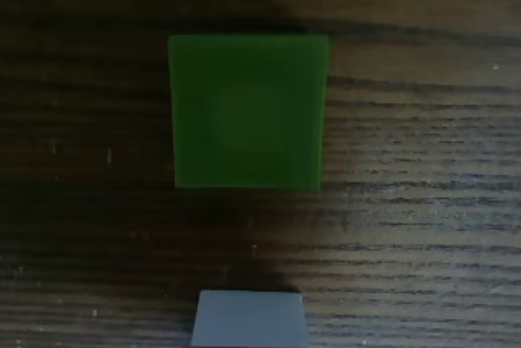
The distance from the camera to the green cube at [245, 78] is 8.2 centimeters.
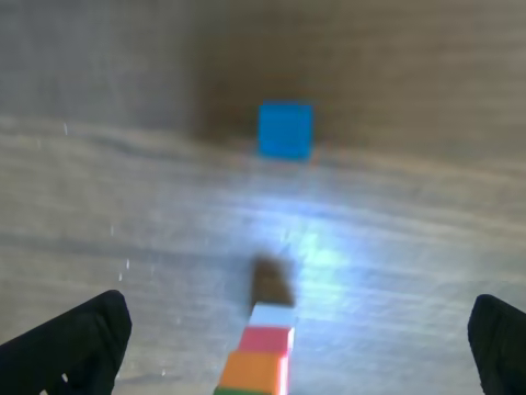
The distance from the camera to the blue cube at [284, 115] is 18.4 centimeters.
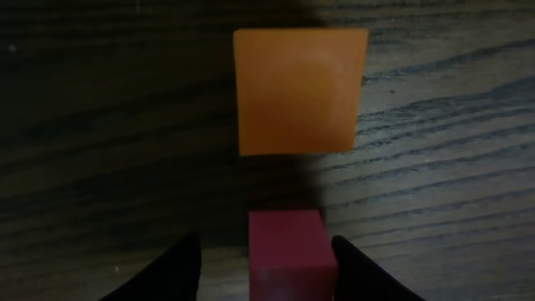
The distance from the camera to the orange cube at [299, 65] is 5.2 centimeters.
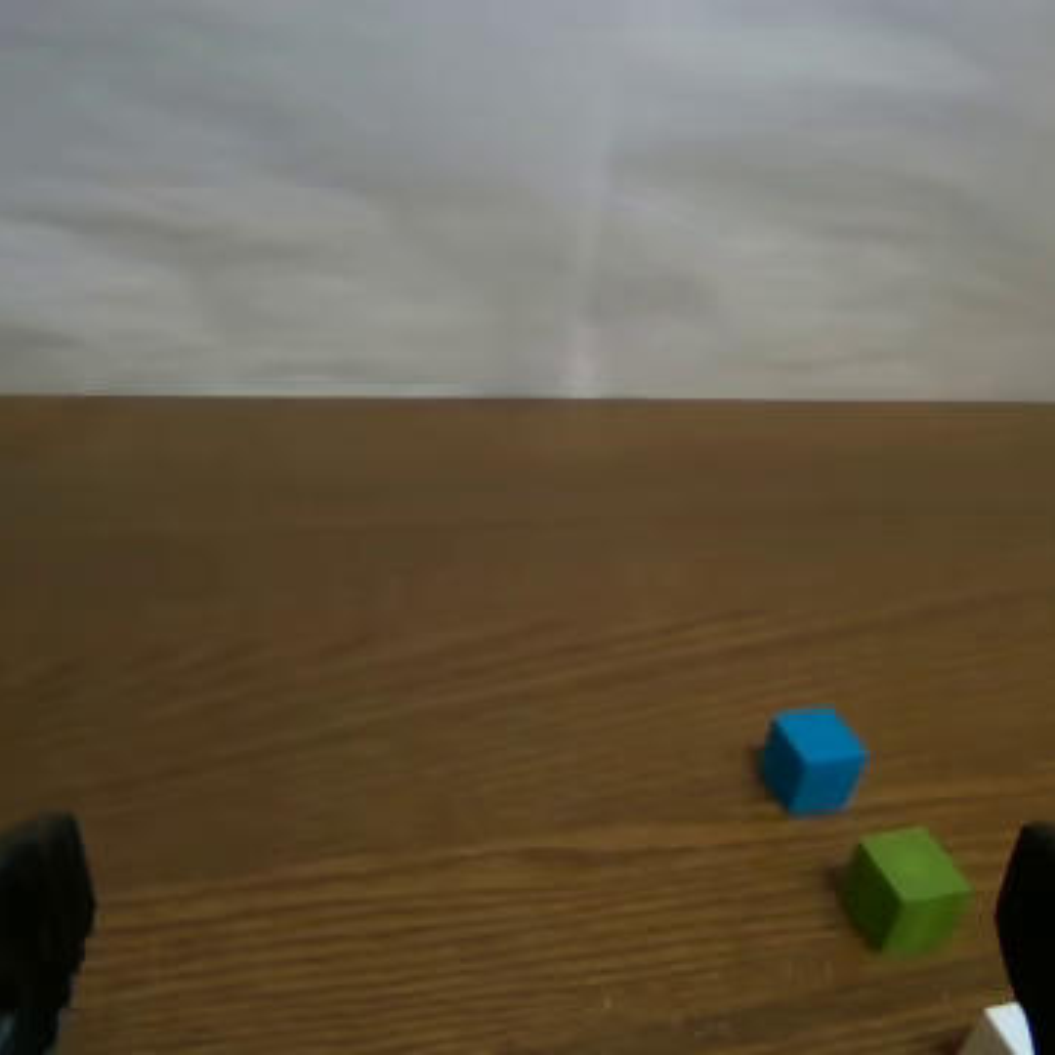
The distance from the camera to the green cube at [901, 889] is 30.0 centimeters.
